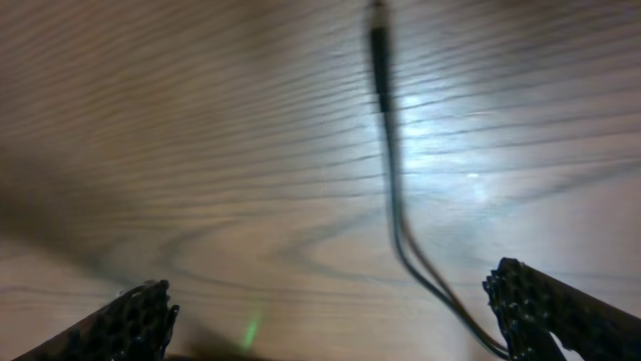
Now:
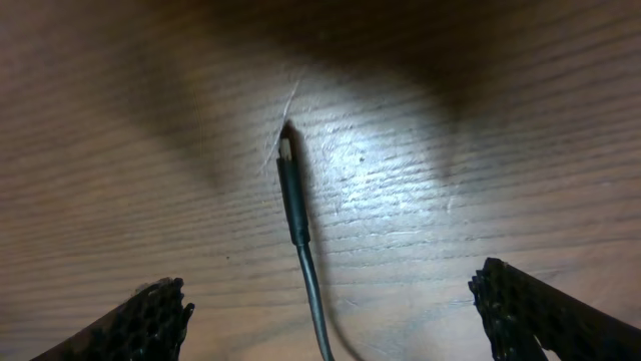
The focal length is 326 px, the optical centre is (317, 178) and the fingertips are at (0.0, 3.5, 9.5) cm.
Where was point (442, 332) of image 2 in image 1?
[505, 232]
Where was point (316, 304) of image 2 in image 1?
[391, 195]
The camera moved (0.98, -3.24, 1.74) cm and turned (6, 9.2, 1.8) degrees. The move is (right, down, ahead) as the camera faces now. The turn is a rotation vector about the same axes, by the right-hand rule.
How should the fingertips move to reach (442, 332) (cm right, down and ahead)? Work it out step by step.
Match in image 1: (505, 232)
Lens distortion: small
Corrected for the turn = (505, 232) rotated by (-6, -9.2, -1.8) degrees = (446, 258)
Parallax in y = 258 - 332 = -74 px
Pixels from centre = 258 - 178 = 80 px
Depth = (focal length * move down - pixels from centre * move ahead) / parallax = (326 * (-3.24) - 80 * 1.74) / (-74) = (-1056.24 - 139.2) / (-74) = -1195.44 / (-74) = 16.2 cm
Right of the camera = (x - centre x) * depth / focal length = (442 - 317) * 16.2 / 326 = 6.2 cm
Down from the camera = (y - centre y) * depth / focal length = (332 - 178) * 16.2 / 326 = 7.7 cm
Offset = (right, down, depth) - fingertips = (6.2, 7.7, 16.2) - (0.0, 3.5, 9.5) = (6.2, 4.2, 6.7) cm
Between the fingers? no
